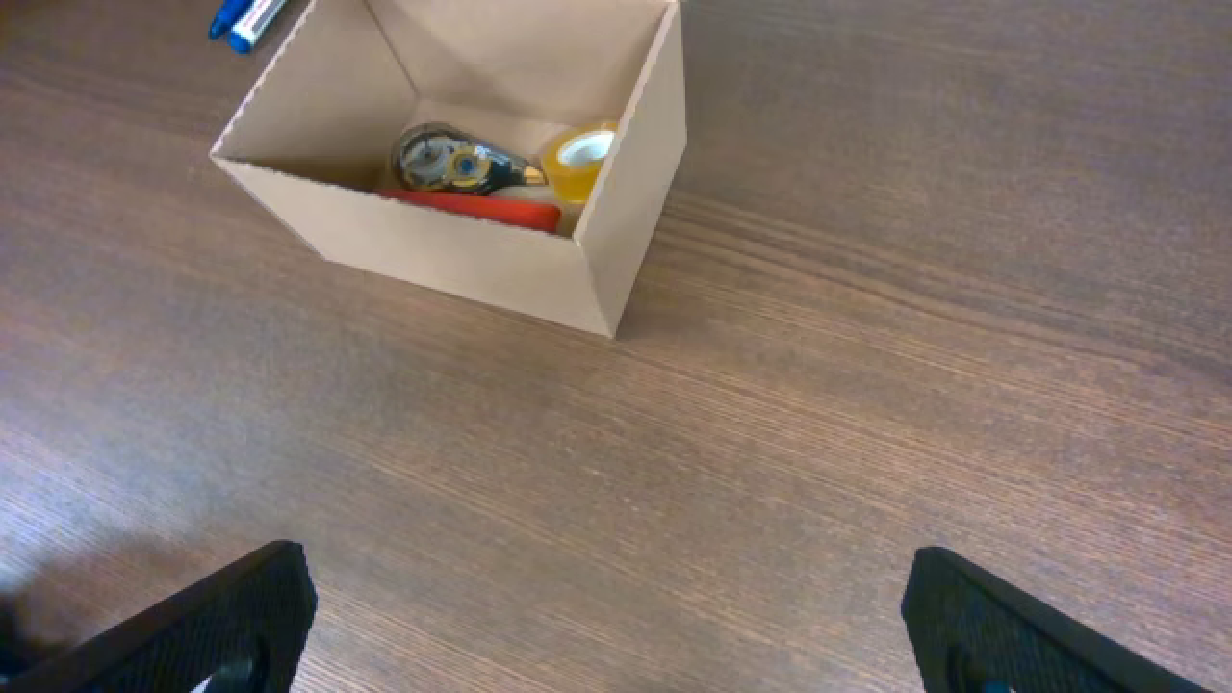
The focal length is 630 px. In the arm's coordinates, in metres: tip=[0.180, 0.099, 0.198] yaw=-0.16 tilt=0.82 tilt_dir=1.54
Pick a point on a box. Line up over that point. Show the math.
Box: at (514, 68)
Spot straight below the gripper: (674, 588)
Error right in the picture ≈ -0.081 m
Error up in the picture ≈ 0.282 m
Picture right, in the arm's axes = (cos(yaw), sin(yaw)) = (cos(-0.16), sin(-0.16)) = (0.987, -0.159)
Picture up, in the arm's axes = (-sin(yaw), cos(yaw)) = (0.159, 0.987)
Move = error right × picture right + error up × picture up = -0.081 × (0.987, -0.159) + 0.282 × (0.159, 0.987) = (-0.035, 0.291) m
Goal = tip + move = (0.180, 0.099) + (-0.035, 0.291) = (0.145, 0.390) m
Length of the move = √((-0.035)² + 0.291²) = 0.293 m
Lined up to begin with (within 0.02 m)? 0.293 ≥ 0.02, so no
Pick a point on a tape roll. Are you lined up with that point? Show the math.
Tape roll: at (574, 153)
Spot straight below the gripper: (674, 588)
Error right in the picture ≈ -0.049 m
Error up in the picture ≈ 0.235 m
Picture right, in the arm's axes = (cos(yaw), sin(yaw)) = (cos(-0.16), sin(-0.16)) = (0.987, -0.159)
Picture up, in the arm's axes = (-sin(yaw), cos(yaw)) = (0.159, 0.987)
Move = error right × picture right + error up × picture up = -0.049 × (0.987, -0.159) + 0.235 × (0.159, 0.987) = (-0.011, 0.240) m
Goal = tip + move = (0.180, 0.099) + (-0.011, 0.240) = (0.169, 0.339) m
Length of the move = √((-0.011)² + 0.240²) = 0.240 m
Lined up (within 0.02 m)? 0.240 ≥ 0.02, so no
